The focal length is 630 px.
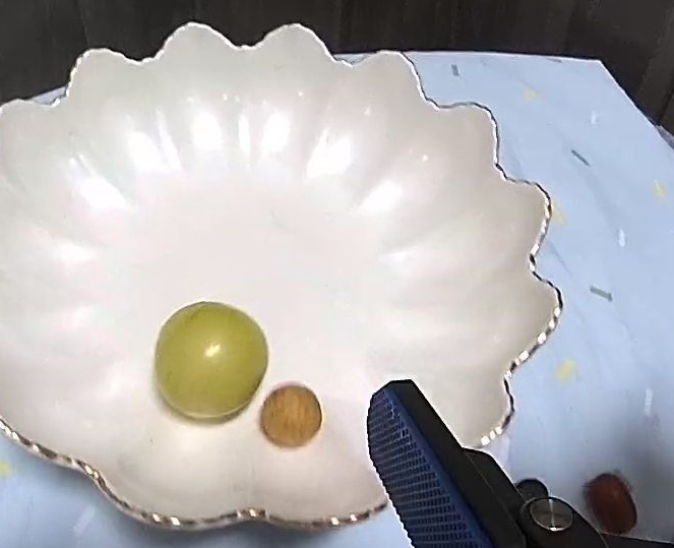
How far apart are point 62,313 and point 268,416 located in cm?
11.3

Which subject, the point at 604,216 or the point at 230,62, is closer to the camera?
the point at 230,62

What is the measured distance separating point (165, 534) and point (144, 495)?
54 mm

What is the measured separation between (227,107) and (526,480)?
25.9cm

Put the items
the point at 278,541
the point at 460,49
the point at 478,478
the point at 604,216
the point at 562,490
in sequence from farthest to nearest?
1. the point at 460,49
2. the point at 604,216
3. the point at 562,490
4. the point at 278,541
5. the point at 478,478

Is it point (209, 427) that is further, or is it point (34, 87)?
point (34, 87)

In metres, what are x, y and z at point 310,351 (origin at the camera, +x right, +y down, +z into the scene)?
(-0.012, 0.037, 0.301)

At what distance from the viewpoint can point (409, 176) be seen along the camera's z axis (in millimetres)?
352

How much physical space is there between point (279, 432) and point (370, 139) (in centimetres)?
18.1

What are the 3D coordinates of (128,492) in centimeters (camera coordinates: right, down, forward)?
(-6.7, 7.6, 19.6)

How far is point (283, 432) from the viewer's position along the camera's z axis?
10.11 inches

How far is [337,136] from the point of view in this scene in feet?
1.192

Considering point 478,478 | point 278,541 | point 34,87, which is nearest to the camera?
point 478,478

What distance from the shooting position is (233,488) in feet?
0.781

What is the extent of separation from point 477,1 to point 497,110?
0.662 feet

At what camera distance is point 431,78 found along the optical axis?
45.0 centimetres

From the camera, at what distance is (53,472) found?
0.244m

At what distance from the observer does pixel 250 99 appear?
356 millimetres

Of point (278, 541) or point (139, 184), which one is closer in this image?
point (278, 541)

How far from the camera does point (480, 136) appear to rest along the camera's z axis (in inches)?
12.80

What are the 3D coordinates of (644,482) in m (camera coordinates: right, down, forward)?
(0.165, 0.106, 0.283)

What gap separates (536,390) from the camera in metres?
0.310

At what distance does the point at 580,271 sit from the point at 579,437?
0.105m
